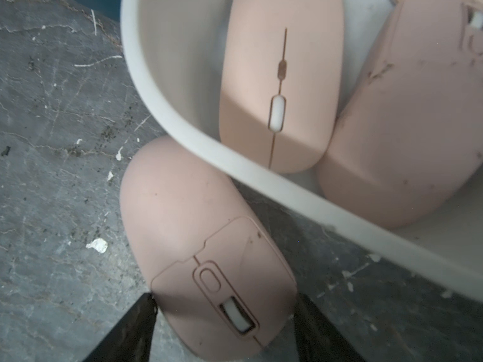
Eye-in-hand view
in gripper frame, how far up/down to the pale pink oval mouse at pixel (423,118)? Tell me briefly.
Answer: Shift 2.8 inches up.
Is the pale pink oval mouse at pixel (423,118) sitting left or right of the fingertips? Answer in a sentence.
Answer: To reach the pale pink oval mouse at pixel (423,118), the hand has to go right.
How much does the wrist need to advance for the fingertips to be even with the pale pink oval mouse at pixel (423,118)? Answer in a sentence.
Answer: The remaining forward travel before the fingers are even with the pale pink oval mouse at pixel (423,118) is 0.8 inches.
